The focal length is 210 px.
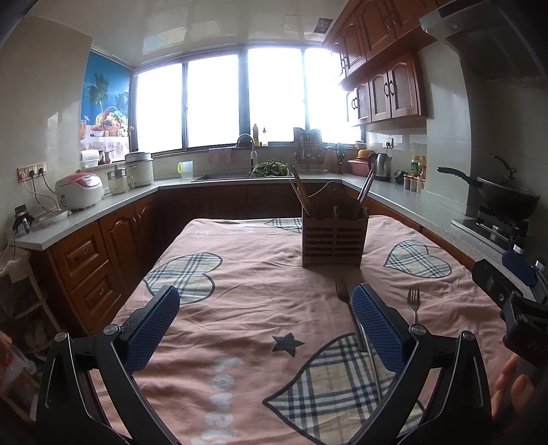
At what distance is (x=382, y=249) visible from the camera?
0.513 metres

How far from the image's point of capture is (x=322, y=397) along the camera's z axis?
0.176 m

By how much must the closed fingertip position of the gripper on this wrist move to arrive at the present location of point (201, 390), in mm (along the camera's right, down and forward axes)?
(-73, 162, 55)

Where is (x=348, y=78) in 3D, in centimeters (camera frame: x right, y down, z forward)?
(72.9, -124.9, 138.8)

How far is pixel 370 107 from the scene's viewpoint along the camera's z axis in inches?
51.20

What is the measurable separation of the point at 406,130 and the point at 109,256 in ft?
7.203

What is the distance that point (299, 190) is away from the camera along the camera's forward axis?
45.8cm

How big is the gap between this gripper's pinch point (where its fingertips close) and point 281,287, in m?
0.278

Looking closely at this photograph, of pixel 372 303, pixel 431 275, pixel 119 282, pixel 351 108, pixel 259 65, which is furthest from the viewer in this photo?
pixel 259 65

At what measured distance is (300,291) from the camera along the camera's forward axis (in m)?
0.380

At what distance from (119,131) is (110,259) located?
5.286 ft

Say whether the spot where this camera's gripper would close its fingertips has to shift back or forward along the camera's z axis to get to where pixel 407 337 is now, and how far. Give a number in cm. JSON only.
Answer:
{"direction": "back", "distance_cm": 7.2}

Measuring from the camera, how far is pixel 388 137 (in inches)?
60.96

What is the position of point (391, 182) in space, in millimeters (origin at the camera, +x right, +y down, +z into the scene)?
(972, -320, 1376)

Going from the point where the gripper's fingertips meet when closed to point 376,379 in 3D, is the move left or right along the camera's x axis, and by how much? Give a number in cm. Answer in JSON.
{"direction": "right", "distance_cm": 14.1}

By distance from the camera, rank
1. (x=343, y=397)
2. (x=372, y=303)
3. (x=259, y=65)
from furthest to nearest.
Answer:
1. (x=259, y=65)
2. (x=343, y=397)
3. (x=372, y=303)

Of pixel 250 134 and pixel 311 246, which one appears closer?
pixel 311 246

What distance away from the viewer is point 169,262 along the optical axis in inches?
18.89

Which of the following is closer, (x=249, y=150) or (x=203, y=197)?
(x=203, y=197)

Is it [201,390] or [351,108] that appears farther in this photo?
[351,108]

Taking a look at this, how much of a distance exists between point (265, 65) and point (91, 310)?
8.401ft

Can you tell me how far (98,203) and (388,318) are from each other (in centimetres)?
147.6

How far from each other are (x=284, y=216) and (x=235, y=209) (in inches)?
14.52

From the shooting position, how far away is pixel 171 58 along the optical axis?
5.583ft

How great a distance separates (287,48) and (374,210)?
2.026m

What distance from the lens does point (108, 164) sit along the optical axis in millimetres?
1436

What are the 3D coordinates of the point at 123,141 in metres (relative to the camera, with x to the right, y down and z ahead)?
(-1.561, -0.927, 1.837)
